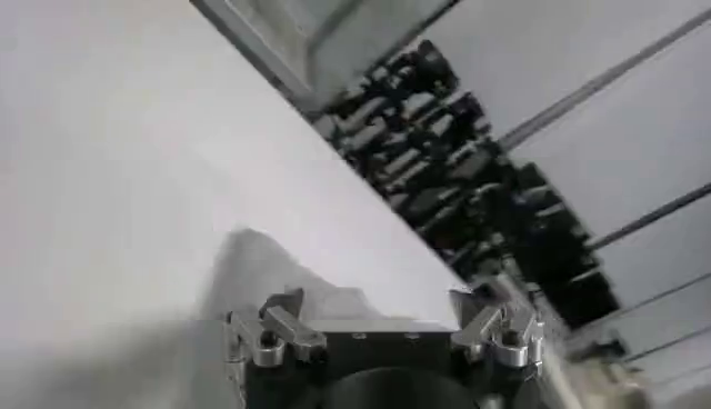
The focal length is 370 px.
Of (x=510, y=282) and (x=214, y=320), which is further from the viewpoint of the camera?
(x=510, y=282)

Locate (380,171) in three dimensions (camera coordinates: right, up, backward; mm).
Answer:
(83, 131, -1281)

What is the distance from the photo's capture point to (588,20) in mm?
1555

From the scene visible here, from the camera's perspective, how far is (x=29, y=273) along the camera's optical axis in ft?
0.55

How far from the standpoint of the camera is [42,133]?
208 millimetres

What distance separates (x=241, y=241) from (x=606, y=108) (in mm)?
2136

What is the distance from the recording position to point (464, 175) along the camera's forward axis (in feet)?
4.92

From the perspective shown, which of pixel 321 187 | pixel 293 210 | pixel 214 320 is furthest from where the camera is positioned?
pixel 321 187

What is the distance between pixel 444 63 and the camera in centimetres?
104.1

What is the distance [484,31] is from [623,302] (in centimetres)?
264.0

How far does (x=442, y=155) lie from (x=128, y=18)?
1089 mm

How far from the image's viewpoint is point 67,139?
0.22 metres

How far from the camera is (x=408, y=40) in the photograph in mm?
790

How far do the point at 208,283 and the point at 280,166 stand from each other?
0.21m

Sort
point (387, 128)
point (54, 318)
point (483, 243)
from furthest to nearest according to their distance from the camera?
1. point (483, 243)
2. point (387, 128)
3. point (54, 318)

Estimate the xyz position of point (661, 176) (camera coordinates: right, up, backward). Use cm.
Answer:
(181.8, 19.8, -216.7)

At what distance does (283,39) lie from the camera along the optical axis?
0.98 m

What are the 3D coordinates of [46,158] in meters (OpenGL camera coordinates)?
(-0.173, 0.028, -0.202)

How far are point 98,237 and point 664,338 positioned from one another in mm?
4519

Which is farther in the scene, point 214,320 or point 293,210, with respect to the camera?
point 293,210

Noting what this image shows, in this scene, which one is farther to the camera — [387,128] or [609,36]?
[609,36]

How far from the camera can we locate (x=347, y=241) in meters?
0.47

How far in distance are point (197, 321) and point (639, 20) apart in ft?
6.92
